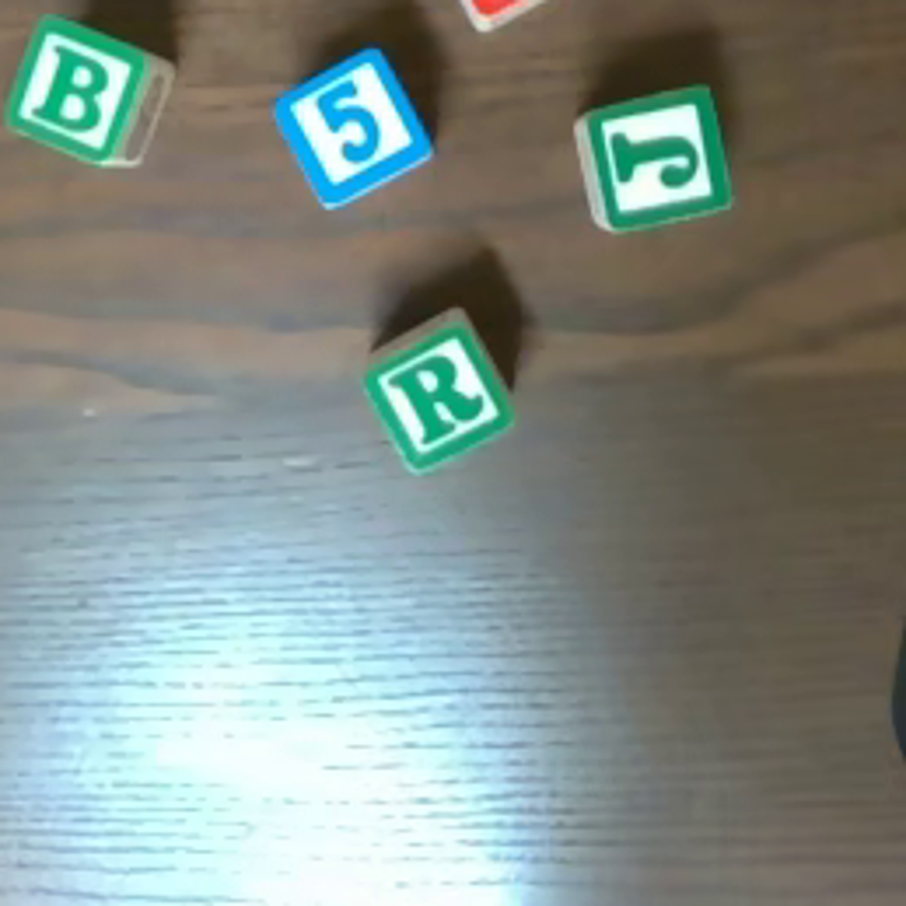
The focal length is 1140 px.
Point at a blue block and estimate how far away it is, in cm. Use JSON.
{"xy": [348, 120], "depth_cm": 27.8}
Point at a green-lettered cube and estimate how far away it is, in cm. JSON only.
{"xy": [92, 85], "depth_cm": 28.4}
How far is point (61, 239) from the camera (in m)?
0.320
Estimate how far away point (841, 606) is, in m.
0.312
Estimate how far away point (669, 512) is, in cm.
31.4
